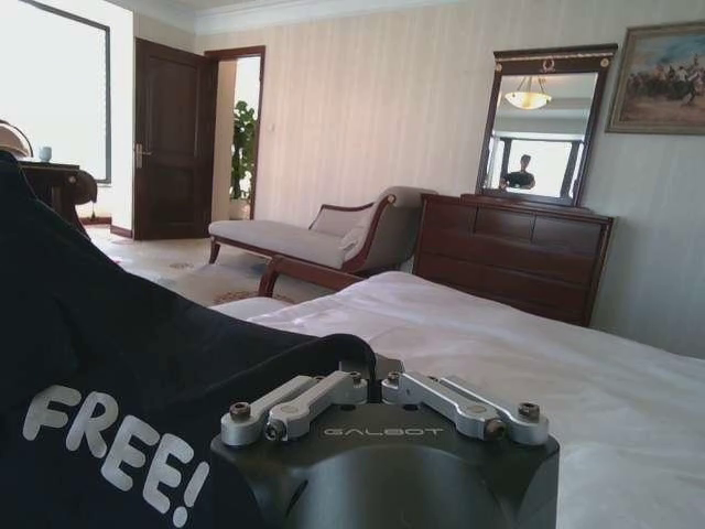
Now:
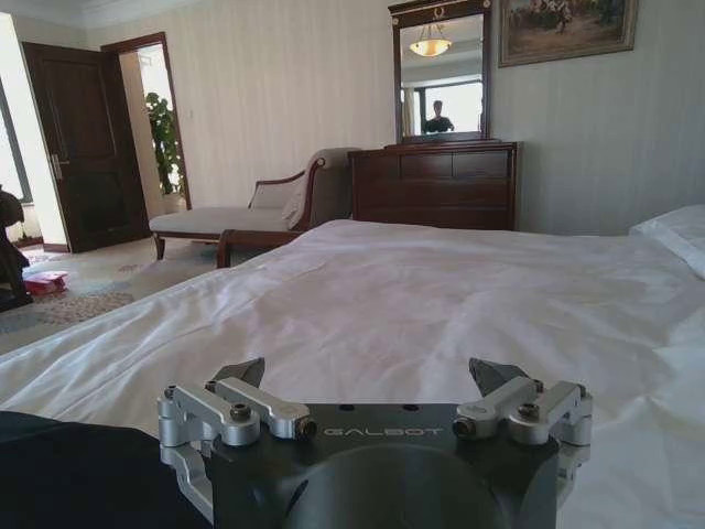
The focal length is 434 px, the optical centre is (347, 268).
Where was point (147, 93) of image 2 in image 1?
[237, 100]
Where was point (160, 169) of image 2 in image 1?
[233, 174]
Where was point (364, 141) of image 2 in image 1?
[440, 185]
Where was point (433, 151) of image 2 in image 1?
[515, 210]
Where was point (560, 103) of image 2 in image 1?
[671, 182]
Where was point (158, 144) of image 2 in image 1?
[236, 150]
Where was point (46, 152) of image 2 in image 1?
[133, 141]
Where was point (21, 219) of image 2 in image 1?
[93, 200]
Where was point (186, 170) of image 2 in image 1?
[257, 180]
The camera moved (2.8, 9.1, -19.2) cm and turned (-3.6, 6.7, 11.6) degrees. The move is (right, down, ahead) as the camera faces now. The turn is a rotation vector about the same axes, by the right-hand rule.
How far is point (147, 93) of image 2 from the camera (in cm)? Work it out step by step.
Match in image 1: (237, 100)
Lens distortion: small
With the camera's turn undone = (237, 100) rotated by (3.6, -6.7, -11.6) degrees = (140, 93)
Shift in x = 140 - 147 = -7 px, too small to triangulate
Estimated depth ~ 485.2 cm
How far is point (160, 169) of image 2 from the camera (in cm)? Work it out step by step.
Match in image 1: (233, 174)
Lens distortion: small
With the camera's turn undone = (233, 174) rotated by (3.6, -6.7, -11.6) degrees = (154, 172)
Shift in x = 154 - 160 = -6 px, too small to triangulate
Estimated depth ~ 517.7 cm
